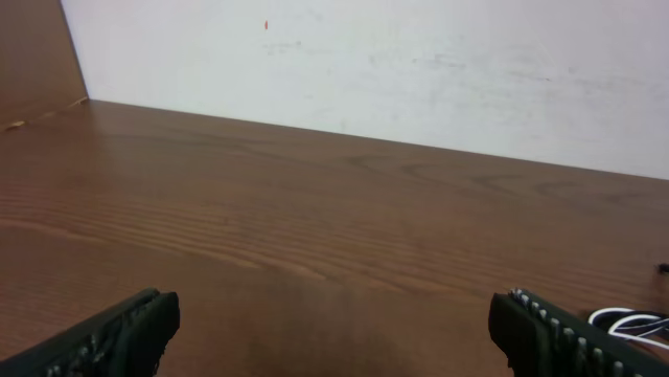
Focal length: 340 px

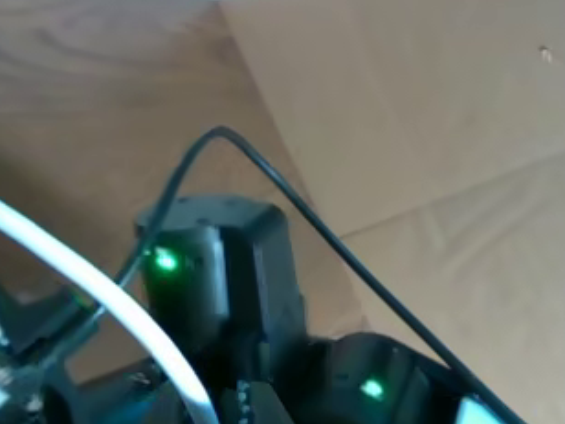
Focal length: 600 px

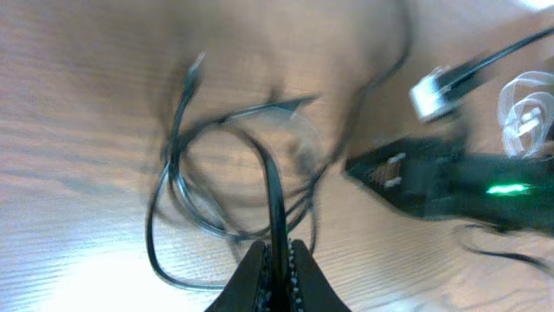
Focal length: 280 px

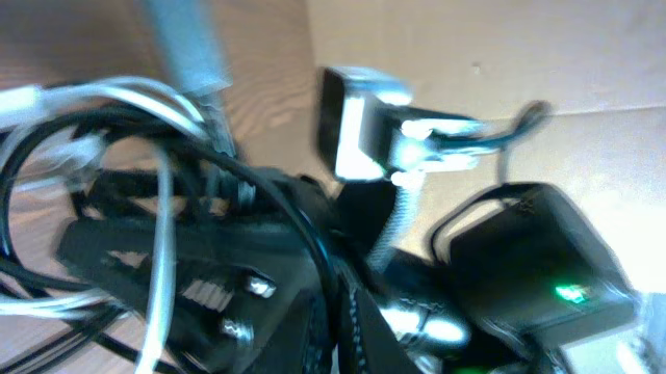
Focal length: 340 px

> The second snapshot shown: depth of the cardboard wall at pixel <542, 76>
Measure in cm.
73.8
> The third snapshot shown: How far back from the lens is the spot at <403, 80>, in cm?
38.1
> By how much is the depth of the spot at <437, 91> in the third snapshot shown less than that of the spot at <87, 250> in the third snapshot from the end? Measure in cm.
28.2
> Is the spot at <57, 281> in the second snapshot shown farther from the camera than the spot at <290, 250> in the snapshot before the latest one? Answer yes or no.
yes
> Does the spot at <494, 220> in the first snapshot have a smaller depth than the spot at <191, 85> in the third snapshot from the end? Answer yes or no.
yes
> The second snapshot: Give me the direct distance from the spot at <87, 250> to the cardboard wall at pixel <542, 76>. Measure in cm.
56.1
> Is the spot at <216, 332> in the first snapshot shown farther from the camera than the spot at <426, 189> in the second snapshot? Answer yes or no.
no
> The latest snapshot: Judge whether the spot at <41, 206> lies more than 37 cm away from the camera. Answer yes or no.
no
